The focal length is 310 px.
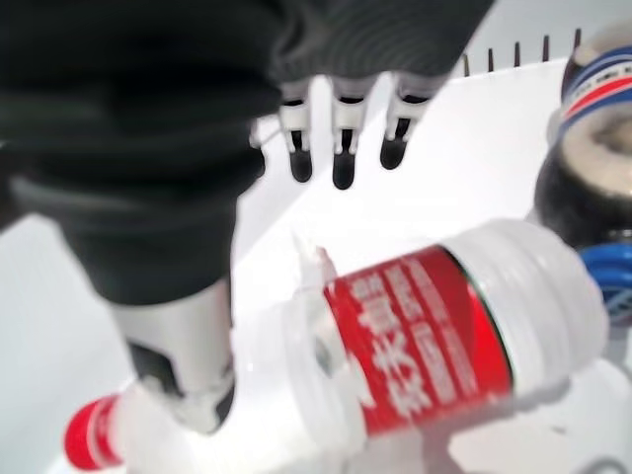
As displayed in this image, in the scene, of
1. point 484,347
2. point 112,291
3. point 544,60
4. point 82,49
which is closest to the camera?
point 82,49

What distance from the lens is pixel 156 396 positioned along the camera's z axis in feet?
0.263

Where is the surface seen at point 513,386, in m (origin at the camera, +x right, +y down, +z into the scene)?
(0.067, 0.043, 0.099)

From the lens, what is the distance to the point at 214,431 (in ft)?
0.305

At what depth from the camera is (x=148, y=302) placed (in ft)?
0.205

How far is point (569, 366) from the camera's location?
10.3 cm

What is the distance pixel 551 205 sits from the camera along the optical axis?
0.481ft

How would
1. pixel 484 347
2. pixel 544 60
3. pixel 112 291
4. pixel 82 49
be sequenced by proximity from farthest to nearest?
pixel 544 60 → pixel 484 347 → pixel 112 291 → pixel 82 49

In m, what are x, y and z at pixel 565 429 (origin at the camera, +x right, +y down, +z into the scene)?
(0.130, 0.087, 0.152)

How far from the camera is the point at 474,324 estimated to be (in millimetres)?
98

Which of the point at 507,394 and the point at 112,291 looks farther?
the point at 507,394

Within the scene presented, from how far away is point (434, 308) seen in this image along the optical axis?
0.333 feet

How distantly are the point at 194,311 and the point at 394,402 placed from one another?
72mm

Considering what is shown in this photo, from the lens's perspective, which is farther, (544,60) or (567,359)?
(544,60)

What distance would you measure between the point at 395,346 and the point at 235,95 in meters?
0.085

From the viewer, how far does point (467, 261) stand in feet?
0.352

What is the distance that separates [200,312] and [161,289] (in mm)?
10

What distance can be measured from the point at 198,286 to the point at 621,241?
158 millimetres

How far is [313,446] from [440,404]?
0.044 m

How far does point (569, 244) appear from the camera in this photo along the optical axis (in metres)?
0.140

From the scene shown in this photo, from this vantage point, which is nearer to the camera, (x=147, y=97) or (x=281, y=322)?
(x=147, y=97)

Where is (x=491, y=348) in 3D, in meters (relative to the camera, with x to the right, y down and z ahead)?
(0.059, 0.030, 0.096)

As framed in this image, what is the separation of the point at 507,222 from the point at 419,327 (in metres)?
0.055
